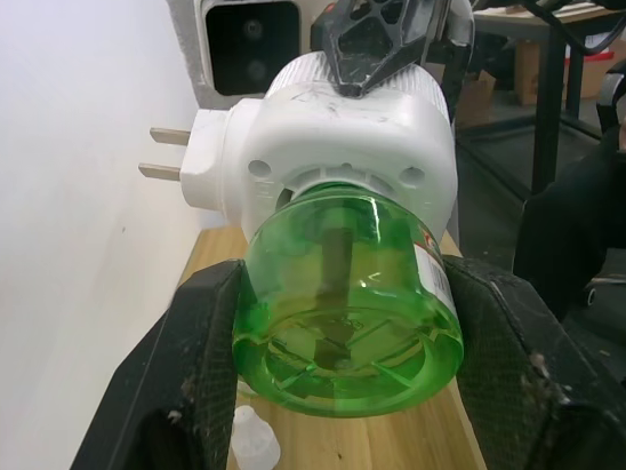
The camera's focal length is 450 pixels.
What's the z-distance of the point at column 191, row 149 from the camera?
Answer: 0.116m
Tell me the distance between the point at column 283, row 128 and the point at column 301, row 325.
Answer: 0.042m
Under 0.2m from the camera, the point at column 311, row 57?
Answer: Yes
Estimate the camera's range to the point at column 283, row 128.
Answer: 0.096m
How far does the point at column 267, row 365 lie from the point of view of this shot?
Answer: 0.086m
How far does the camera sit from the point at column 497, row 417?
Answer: 0.070m
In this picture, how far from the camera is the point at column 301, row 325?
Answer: 0.081m
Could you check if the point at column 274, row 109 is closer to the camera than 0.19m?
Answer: Yes
